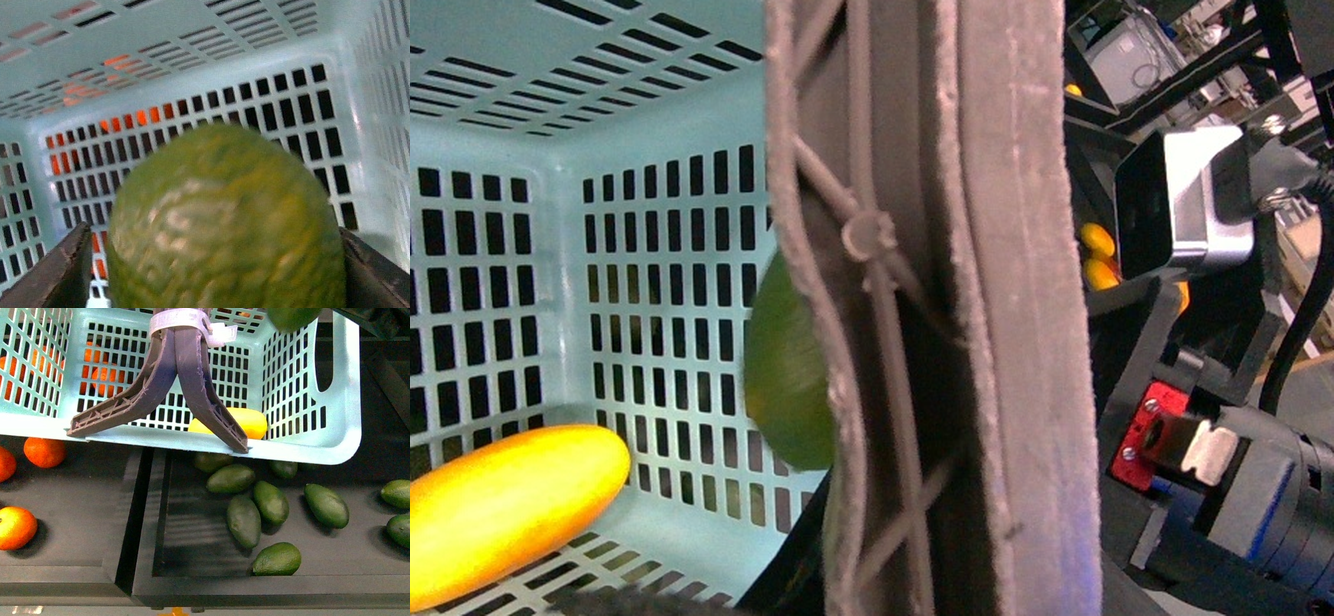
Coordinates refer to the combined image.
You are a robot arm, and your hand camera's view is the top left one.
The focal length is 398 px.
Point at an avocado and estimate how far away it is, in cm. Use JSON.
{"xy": [225, 246], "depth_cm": 7.1}
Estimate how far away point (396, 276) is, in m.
0.077
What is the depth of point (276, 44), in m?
0.276
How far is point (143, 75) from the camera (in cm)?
30.2
